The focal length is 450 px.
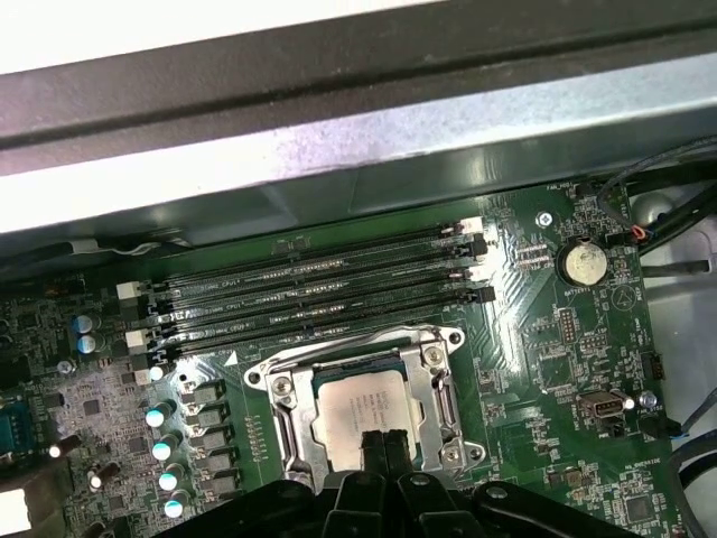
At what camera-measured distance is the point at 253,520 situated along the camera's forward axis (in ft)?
0.290

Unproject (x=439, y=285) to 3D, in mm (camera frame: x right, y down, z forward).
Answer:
(38, 5, 206)

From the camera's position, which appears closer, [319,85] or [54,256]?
[319,85]

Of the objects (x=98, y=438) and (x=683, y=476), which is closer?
(x=98, y=438)

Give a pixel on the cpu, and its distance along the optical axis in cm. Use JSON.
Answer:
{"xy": [356, 409], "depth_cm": 20.0}

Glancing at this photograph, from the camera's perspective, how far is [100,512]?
0.203 m

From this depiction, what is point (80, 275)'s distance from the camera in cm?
20.2

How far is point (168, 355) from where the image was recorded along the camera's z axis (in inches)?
7.77

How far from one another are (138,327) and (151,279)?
2.5cm

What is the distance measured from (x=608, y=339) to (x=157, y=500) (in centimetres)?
22.8

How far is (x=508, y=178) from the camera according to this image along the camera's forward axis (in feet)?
0.591

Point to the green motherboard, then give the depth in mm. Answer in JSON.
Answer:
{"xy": [538, 337], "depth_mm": 212}

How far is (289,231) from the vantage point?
0.667 ft

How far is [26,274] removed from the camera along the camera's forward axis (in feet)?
0.585

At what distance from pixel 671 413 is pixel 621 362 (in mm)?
47

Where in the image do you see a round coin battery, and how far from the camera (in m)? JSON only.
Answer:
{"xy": [583, 263], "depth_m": 0.207}

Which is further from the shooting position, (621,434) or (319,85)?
(621,434)

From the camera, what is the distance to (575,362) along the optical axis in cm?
21.4

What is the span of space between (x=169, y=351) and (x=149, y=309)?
2.1cm

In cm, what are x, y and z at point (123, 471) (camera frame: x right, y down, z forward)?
(-10.8, 9.1, 20.4)
